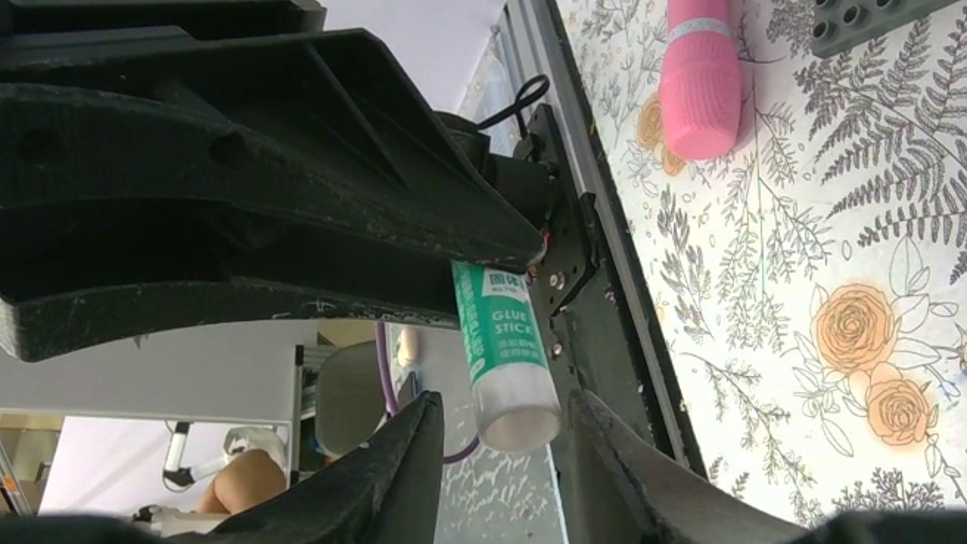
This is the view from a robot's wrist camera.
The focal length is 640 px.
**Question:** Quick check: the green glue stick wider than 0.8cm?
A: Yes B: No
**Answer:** A: Yes

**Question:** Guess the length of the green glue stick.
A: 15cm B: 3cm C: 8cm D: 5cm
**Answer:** D: 5cm

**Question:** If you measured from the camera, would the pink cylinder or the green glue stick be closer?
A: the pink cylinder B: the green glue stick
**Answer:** B: the green glue stick

